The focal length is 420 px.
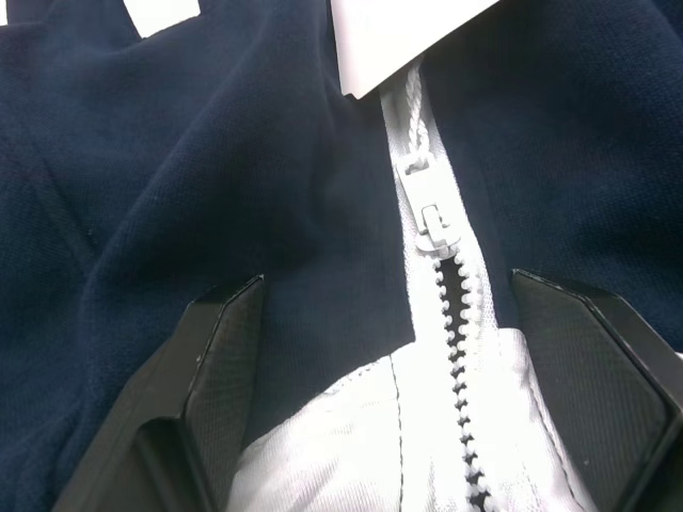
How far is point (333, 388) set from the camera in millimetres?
94

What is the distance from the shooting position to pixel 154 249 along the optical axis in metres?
0.09

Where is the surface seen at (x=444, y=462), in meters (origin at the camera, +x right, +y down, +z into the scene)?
(0.020, 0.041, 0.083)

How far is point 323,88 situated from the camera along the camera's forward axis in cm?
10.5

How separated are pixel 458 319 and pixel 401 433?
2.9 centimetres

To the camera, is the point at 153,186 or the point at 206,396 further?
the point at 153,186

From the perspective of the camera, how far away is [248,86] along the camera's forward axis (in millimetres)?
91

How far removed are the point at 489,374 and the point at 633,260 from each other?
40mm

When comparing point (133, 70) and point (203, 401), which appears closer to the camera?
point (203, 401)

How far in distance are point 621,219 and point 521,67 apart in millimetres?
42

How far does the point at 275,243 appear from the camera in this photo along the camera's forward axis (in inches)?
3.97

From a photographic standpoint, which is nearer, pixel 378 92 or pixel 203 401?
pixel 203 401

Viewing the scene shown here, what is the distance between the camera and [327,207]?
0.349 feet

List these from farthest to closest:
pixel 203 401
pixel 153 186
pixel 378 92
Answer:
pixel 378 92 → pixel 153 186 → pixel 203 401

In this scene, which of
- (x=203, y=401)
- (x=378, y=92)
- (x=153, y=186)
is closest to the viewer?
(x=203, y=401)

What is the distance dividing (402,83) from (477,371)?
0.08m

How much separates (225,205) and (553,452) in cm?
8.4

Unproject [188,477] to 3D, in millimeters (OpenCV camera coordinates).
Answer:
(-23, 33, 62)

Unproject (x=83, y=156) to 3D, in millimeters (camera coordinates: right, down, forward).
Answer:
(-62, -25, 101)

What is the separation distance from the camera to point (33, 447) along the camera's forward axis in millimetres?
78

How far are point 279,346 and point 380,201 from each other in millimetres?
44

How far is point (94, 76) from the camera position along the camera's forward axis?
0.396 ft

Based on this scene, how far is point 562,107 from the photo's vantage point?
0.10 metres
